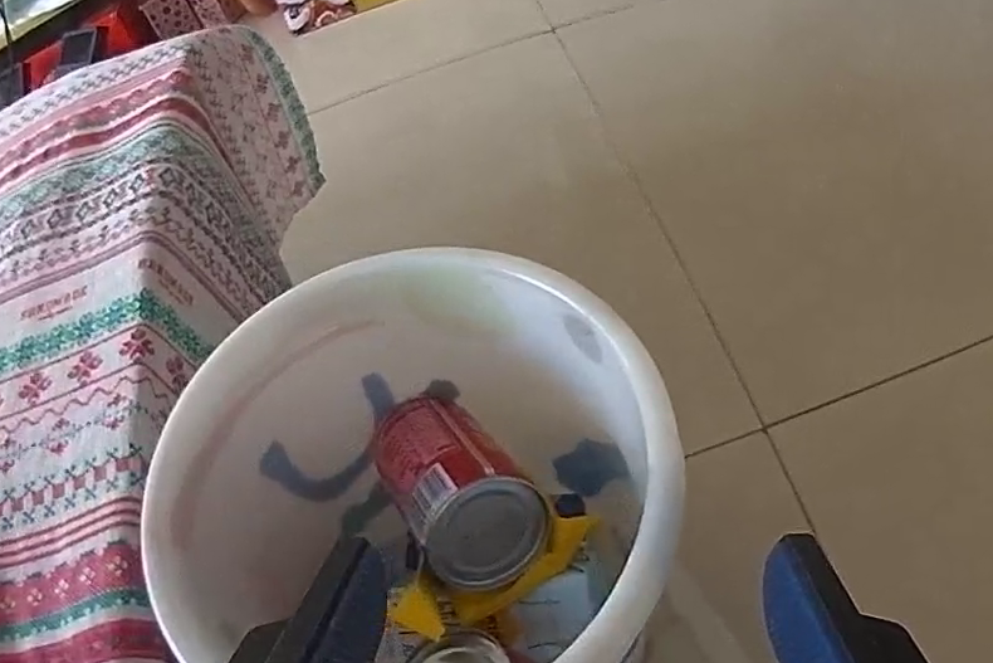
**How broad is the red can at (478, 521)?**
0.047 metres.

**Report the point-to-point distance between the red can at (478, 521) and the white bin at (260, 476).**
0.100 metres.

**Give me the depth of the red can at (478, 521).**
0.288 metres.

